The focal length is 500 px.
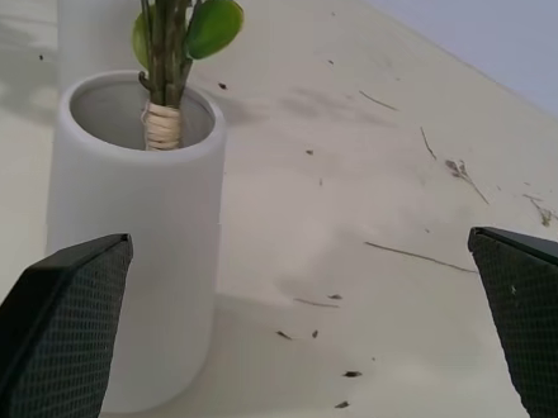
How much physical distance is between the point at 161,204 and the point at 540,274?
0.390ft

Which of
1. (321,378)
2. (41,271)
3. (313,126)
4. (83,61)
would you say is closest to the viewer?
(41,271)

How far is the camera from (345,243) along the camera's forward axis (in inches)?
13.37

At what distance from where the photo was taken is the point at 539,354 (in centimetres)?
8.0

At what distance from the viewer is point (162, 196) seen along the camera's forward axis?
0.542ft

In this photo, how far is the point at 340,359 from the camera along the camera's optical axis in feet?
0.890

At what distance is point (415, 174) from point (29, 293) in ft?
1.296

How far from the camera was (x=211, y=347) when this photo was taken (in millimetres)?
256

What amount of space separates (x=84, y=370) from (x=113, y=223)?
9.8cm

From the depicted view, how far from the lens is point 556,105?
641 millimetres

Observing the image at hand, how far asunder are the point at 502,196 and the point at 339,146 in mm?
150

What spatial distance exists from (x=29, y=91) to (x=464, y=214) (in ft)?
1.180

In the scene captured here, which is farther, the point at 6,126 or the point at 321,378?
the point at 6,126

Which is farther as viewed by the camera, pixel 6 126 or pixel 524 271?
pixel 6 126

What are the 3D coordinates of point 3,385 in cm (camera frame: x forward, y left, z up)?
(5.7, 3.2, -2.0)

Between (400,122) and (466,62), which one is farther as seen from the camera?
(466,62)

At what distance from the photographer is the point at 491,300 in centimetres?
9.8

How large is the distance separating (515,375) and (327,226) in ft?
0.857

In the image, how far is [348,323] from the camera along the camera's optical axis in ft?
0.954

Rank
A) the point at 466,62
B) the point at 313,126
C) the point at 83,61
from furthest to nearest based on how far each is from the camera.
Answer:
1. the point at 466,62
2. the point at 313,126
3. the point at 83,61

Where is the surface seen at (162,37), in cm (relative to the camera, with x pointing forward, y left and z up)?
(17.4, 4.1, 6.1)

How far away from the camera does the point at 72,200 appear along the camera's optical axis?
0.170 meters

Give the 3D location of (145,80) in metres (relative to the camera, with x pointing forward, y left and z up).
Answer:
(0.182, 0.049, 0.047)
